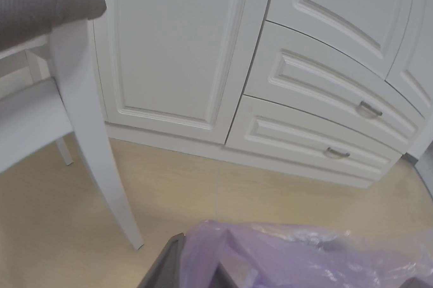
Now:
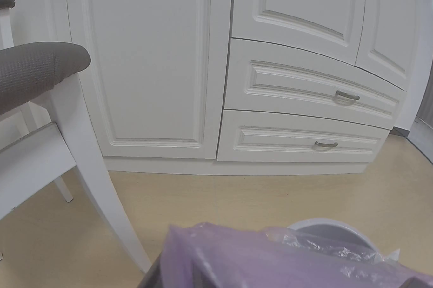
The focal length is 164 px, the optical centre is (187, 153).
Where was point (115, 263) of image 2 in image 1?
[105, 233]
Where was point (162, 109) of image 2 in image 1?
[177, 83]
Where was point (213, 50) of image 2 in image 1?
[244, 29]
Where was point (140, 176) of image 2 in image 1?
[144, 148]
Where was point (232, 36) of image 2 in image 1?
[267, 19]
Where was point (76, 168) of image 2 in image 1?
[72, 133]
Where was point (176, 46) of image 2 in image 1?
[204, 17]
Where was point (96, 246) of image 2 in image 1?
[88, 214]
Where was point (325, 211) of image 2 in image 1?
[322, 220]
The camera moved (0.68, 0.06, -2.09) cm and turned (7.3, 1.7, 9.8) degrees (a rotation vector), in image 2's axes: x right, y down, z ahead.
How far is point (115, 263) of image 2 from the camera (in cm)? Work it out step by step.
In image 1: (105, 233)
Lens distortion: too large to triangulate
Estimated depth ≈ 34.1 cm
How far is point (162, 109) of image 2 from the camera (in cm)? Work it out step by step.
In image 1: (177, 83)
Lens distortion: small
Corrected for the turn = (177, 83) rotated by (-7.3, -1.7, -9.8) degrees = (163, 109)
Shift in x = 163 − 162 = 1 px, too small to triangulate
Estimated depth ≈ 44.4 cm
